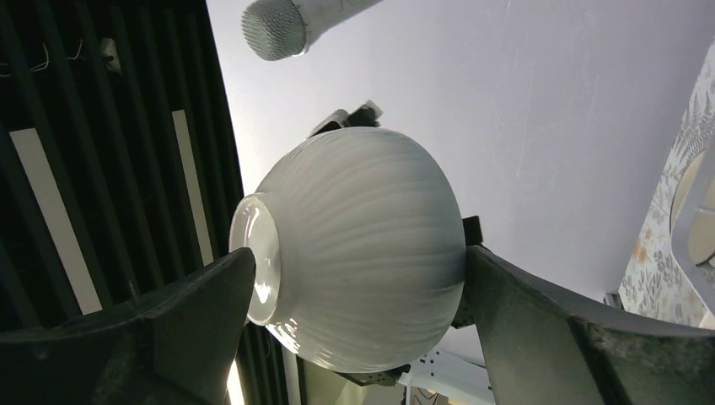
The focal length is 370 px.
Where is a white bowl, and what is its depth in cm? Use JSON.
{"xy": [363, 253], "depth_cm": 12.6}
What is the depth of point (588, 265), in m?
0.739
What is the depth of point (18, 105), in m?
1.595
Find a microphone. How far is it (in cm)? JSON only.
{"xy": [274, 25], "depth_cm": 25.5}
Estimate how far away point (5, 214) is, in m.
1.607
